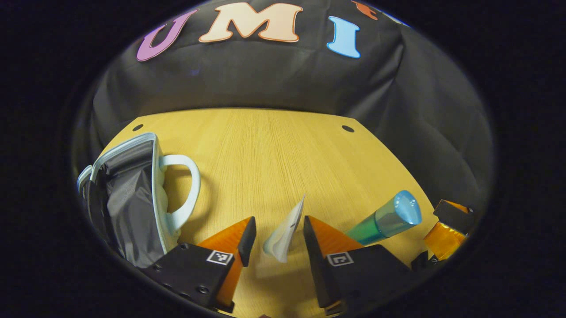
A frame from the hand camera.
**Give an estimate of the distance between point (385,228) and point (263,81). In inches, please. Roughly is fine. Say it as you would aloud.**
Twenty-one inches.

**Distance of point (175,107) relative to point (347,126)? In inches, please. Roughly is fine. Say it as you would aloud.**
Twenty-eight inches.

**I need to know which of point (385,228) and point (338,221) is farther from the camera.**
Point (338,221).

**Judge whether point (263,81) lies more than 22 inches away from the camera. Write 1 for yes and 0 for no.**
0

**For this image, is point (175,107) less than 32 inches away from the camera? Write 1 for yes and 0 for no.**
1

**distance from camera to point (167,211)? In inches, please. Roughly is fine. Say it as you would aloud.**
Six inches.

**Which is closer to the camera if you compare point (226,90) and point (347,126)?**
Point (226,90).

**What's the as-the-crow-flies distance from point (338,221) to point (226,90)? In inches, please. Roughly is fine. Say it as you would aloud.**
Twenty-one inches.

